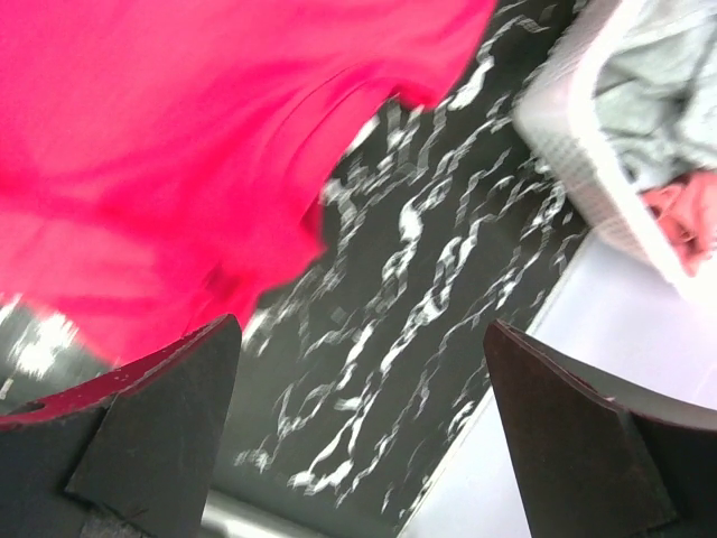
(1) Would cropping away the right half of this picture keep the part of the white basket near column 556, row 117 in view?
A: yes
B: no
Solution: B: no
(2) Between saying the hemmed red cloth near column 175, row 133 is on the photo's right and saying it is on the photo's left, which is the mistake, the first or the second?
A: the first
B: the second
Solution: A: the first
